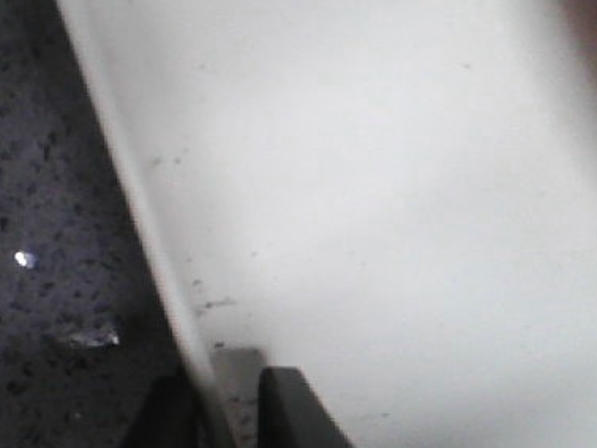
> What distance separates the surface at (93, 437) from the camera?
134 mm
> I want to know how far the surface at (305, 332) is from the surface at (92, 196).
45 mm
> I want to know how far the surface at (504, 229) is from the camera.
153 mm
> Need to know the nearer one: the surface at (43, 399) or the surface at (507, 314).
The surface at (43, 399)
